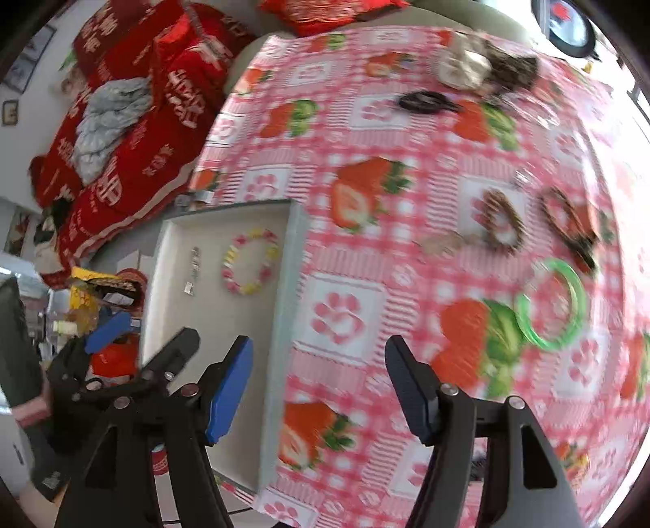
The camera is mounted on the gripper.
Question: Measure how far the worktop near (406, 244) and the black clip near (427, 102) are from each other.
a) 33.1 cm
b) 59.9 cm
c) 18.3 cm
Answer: c) 18.3 cm

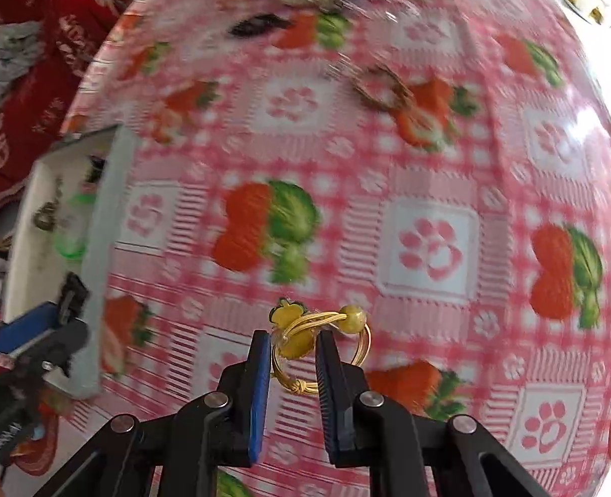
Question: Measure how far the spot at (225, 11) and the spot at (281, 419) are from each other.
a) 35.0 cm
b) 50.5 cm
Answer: b) 50.5 cm

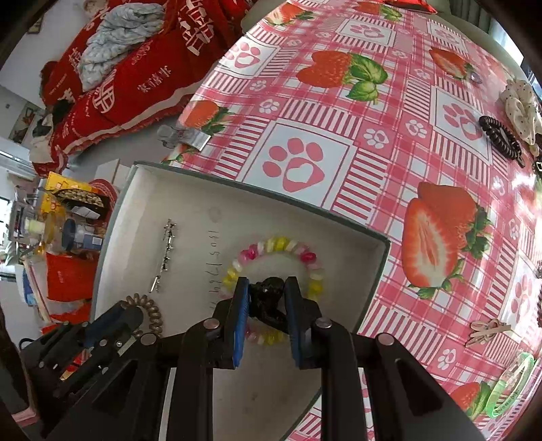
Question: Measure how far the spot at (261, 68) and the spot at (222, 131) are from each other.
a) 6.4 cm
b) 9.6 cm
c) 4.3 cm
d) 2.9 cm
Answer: b) 9.6 cm

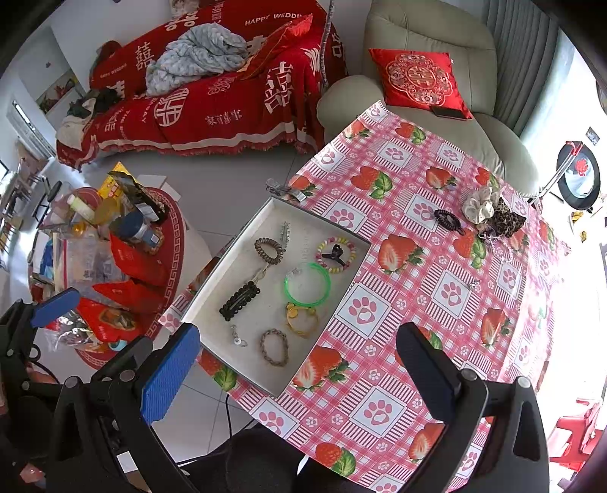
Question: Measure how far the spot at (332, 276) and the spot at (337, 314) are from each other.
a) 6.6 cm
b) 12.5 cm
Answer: a) 6.6 cm

